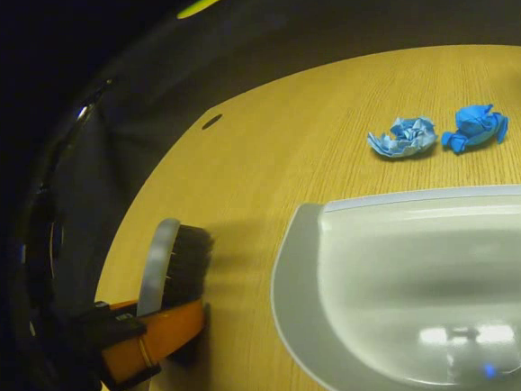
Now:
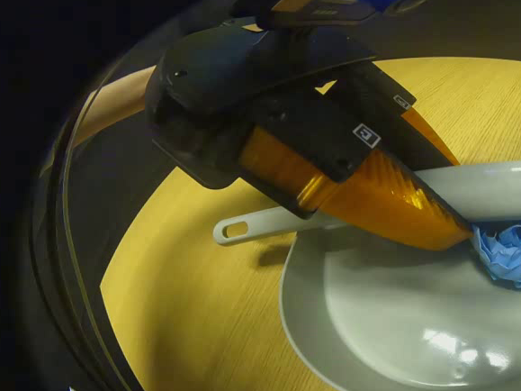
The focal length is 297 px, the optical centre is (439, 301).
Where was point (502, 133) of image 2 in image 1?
[416, 84]
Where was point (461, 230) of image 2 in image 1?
moved
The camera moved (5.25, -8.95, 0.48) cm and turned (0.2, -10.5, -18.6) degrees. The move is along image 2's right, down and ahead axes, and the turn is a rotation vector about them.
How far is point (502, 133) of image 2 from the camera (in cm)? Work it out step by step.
Same point in image 1: (416, 84)
Lens distortion: too large to triangulate
Depth ≈ 26.2 cm
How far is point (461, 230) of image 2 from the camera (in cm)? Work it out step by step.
Same point in image 1: it moved, so can't triangulate
Depth ≈ 15.1 cm
